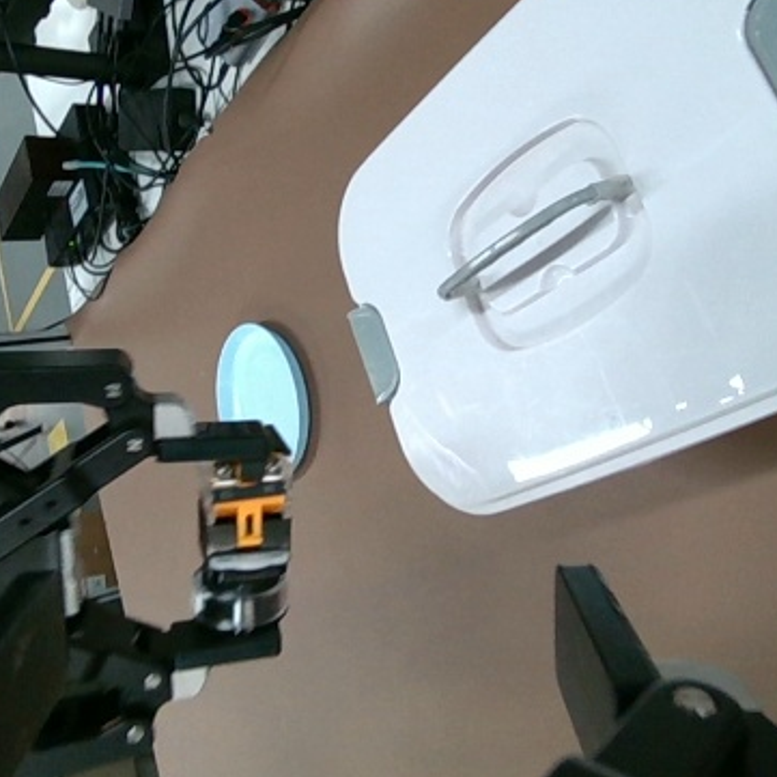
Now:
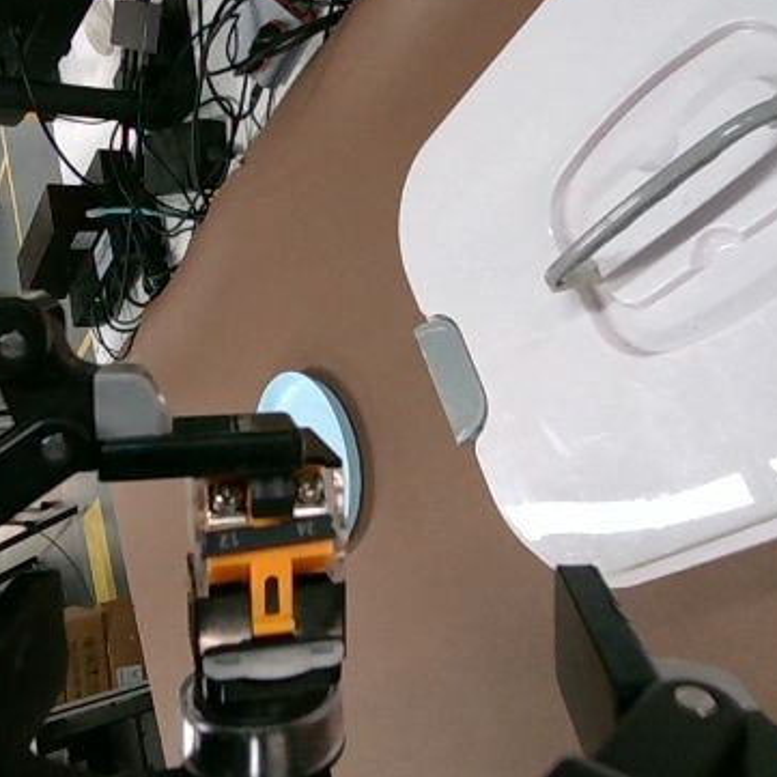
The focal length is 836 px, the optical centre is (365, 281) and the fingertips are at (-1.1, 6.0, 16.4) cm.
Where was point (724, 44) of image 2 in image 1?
[570, 130]
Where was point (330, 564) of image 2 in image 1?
[282, 508]
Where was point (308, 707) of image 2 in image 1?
[268, 586]
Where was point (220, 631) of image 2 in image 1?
[219, 544]
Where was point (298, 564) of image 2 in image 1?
[264, 508]
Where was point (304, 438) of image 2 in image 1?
[270, 437]
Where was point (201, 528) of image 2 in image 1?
[210, 487]
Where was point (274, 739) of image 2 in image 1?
[247, 603]
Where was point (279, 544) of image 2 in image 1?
[254, 496]
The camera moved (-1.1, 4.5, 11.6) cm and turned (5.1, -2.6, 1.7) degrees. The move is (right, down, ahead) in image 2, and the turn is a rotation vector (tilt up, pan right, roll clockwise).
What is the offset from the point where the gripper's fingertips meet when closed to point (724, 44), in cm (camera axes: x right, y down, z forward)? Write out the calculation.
Same point in image 1: (570, 130)
Lens distortion: small
With the camera's turn undone = (570, 130) rotated by (-5.1, 2.6, -1.7) degrees = (604, 198)
Parallax in y = 198 - 44 = 154 px
Pixels from centre = 198 - 281 = -83 px
Depth = (focal length * move down - pixels from centre * move ahead) / parallax = (836 * 4.5 - (-83) * 11.6) / 154 = (3762 - (-962.8)) / 154 = 4724.8 / 154 = 30.7 cm
Right of the camera ≈ 13.3 cm
Down from the camera ≈ -8.8 cm
From the fingertips = (right, down, depth) - fingertips = (13.3, -8.8, 30.7) - (-1.1, 6.0, 16.4) = (14.4, -14.8, 14.3) cm
Between the fingers? no
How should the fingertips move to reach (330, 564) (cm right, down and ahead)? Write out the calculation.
Same point in image 1: (282, 508)
Lens distortion: too large to triangulate
Depth by eye ≈ 19.8 cm
Right of the camera = (x - centre x) * depth / focal length = (330 - 365) * 19.8 / 836 = -0.8 cm
Down from the camera = (y - centre y) * depth / focal length = (564 - 281) * 19.8 / 836 = 6.7 cm
From the fingertips = (right, down, depth) - fingertips = (-0.8, 6.7, 19.8) - (-1.1, 6.0, 16.4) = (0.3, 0.7, 3.4) cm
Between the fingers? no
